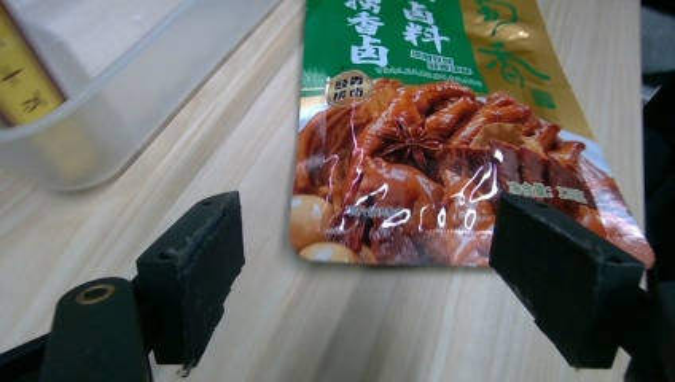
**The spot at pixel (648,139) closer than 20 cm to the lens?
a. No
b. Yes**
a

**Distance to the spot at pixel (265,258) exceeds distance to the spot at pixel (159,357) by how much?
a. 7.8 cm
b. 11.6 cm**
a

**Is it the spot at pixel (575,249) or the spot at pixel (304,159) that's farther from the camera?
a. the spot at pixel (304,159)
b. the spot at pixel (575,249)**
a

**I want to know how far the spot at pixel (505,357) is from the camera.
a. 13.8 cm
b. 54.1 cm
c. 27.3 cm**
a

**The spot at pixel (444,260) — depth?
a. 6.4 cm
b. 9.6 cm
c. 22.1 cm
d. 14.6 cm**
d

